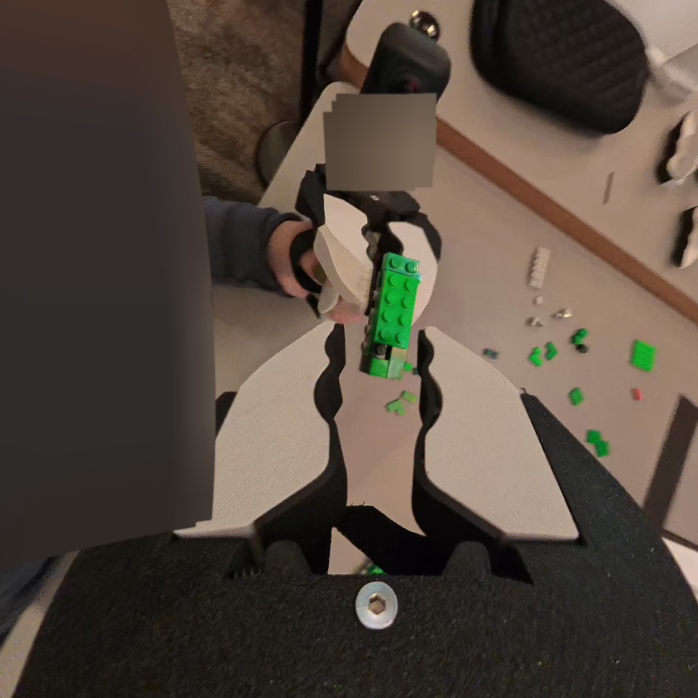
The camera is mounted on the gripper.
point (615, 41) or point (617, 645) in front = point (617, 645)
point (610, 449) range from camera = 0.419 m
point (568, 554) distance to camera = 0.055 m
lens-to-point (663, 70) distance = 0.406 m
